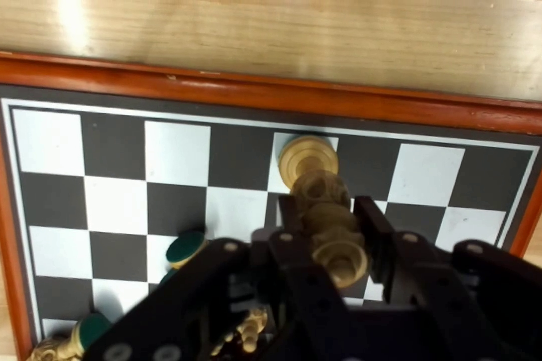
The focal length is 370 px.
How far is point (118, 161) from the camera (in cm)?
23.5
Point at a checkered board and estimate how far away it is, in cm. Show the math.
Pixel: (136, 169)
Endpoints: (15, 213), (524, 135)
Span in the image = sqrt((524 - 15)^2 + (213 - 135)^2) = 515 px
Actual span ≈ 33.3 cm
Depth = focal length * actual span / span in the image = 370 * 33.3 / 515 = 23.9 cm
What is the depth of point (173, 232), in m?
0.253
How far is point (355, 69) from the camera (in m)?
0.230
